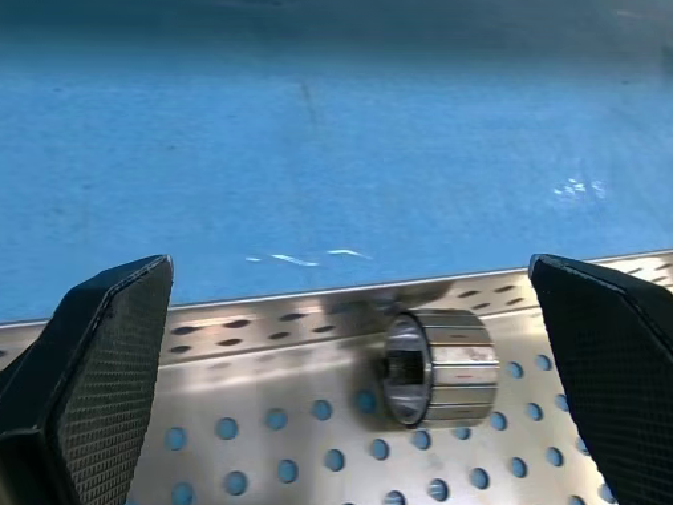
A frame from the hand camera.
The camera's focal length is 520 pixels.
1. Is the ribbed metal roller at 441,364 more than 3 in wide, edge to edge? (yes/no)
No
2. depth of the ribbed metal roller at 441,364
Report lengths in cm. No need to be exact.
14 cm
